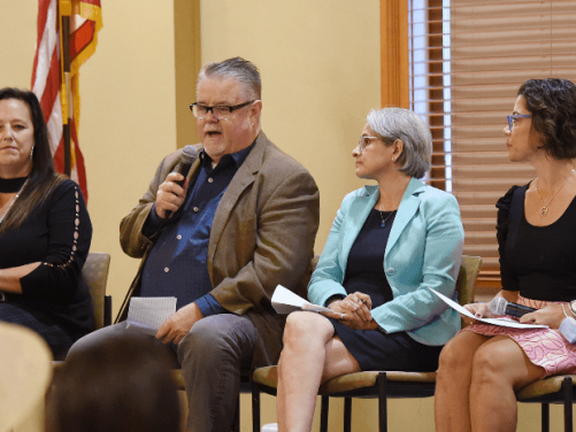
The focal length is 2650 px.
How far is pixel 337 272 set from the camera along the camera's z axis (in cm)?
904

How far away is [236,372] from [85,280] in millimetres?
1452

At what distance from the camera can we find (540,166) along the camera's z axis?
8483 millimetres

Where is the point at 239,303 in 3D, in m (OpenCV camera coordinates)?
(-0.16, 0.30, 8.94)

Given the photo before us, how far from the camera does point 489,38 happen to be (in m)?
10.7

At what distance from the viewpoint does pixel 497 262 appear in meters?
10.7

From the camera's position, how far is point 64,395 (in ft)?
7.46

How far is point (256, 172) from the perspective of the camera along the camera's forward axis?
30.5ft

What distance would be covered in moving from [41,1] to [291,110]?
1.28m

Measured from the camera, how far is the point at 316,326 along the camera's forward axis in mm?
8408

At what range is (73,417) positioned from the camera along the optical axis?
2.25 metres

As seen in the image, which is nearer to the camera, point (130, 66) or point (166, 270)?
point (166, 270)

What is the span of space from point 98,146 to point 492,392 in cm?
433

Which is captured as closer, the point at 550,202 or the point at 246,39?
the point at 550,202

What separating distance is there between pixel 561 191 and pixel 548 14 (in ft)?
7.25

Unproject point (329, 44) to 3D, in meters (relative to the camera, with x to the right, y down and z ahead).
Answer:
(0.18, -0.73, 11.32)

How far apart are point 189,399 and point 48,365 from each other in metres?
5.69

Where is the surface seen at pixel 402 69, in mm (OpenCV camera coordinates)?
(475, -605, 10954)

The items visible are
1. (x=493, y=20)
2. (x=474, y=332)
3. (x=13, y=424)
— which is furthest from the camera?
(x=493, y=20)

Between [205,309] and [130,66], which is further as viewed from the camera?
[130,66]

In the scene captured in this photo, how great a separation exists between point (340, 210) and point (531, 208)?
0.94 metres

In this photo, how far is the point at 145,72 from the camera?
11.6 metres

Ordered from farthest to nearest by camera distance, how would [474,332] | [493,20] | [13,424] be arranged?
[493,20] > [474,332] > [13,424]
